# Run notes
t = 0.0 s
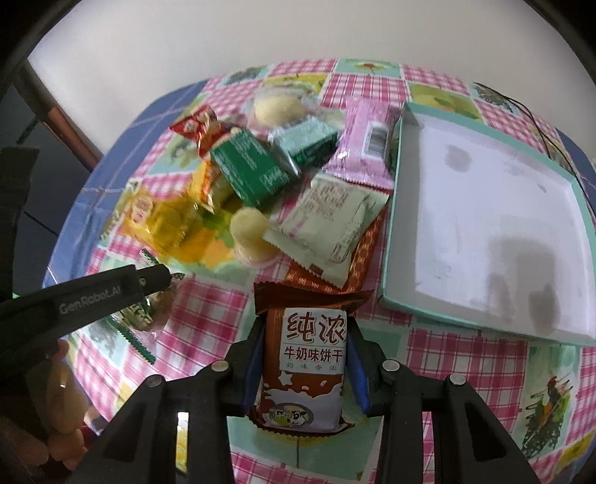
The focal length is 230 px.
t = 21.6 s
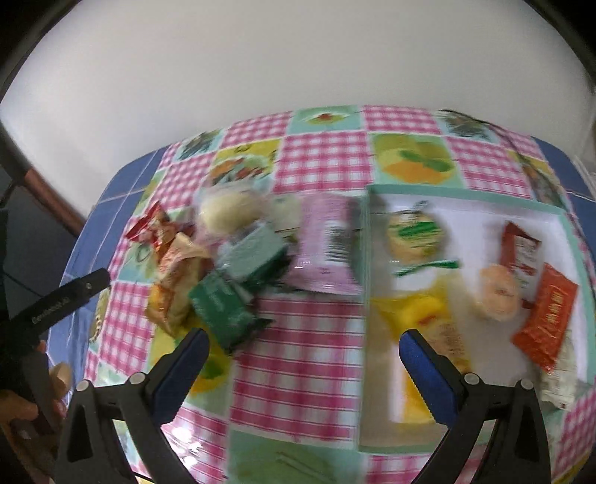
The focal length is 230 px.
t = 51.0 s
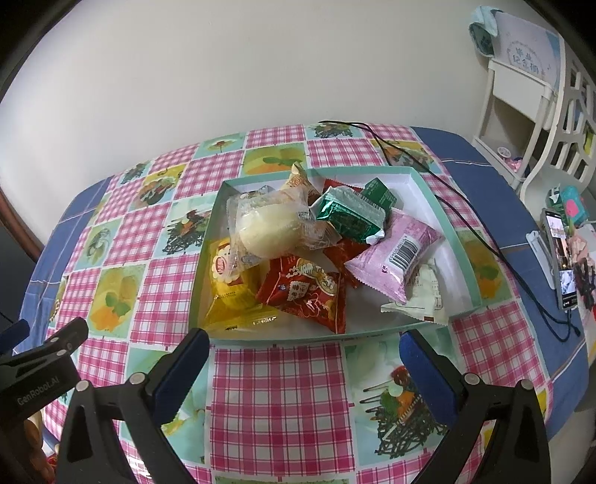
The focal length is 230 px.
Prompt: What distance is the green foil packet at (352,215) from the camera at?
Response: ~184 millimeters

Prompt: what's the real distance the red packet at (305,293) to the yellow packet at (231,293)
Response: ~64 millimeters

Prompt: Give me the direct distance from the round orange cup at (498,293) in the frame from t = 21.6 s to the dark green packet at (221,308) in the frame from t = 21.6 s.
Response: ~224 millimeters

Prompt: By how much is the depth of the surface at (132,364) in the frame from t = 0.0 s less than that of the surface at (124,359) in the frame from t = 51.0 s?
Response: 28 millimeters

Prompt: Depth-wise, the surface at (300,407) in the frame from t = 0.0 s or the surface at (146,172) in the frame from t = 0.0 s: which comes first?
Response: the surface at (300,407) in the frame from t = 0.0 s

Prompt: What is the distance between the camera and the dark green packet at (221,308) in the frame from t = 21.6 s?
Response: ~183 millimeters

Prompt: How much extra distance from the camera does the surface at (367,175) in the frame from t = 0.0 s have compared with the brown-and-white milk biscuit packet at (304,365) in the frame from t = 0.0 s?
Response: ~89 millimeters

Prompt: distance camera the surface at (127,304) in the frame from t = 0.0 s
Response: ~78 millimeters

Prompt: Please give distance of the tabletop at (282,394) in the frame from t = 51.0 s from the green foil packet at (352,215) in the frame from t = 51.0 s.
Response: ~163 millimeters

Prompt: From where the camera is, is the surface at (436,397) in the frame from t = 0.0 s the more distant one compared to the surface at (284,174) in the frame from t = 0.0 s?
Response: nope

